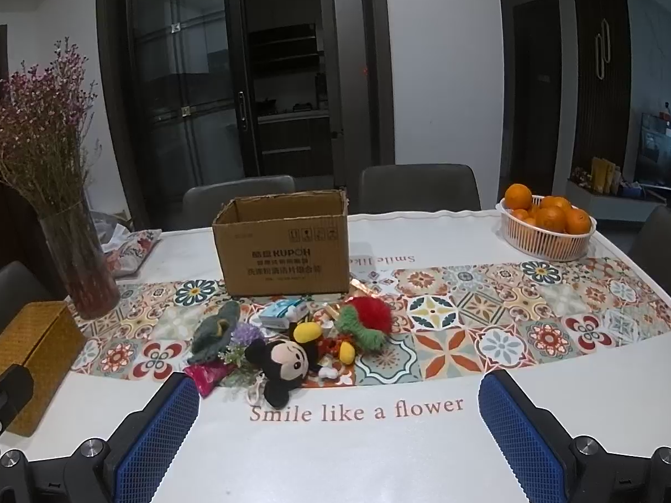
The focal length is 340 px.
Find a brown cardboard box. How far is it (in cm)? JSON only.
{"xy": [278, 242], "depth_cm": 56.9}
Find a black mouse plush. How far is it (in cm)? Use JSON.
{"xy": [284, 362], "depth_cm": 42.0}
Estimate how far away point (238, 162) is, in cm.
177.5
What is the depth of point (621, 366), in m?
0.392
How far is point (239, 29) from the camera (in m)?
1.347
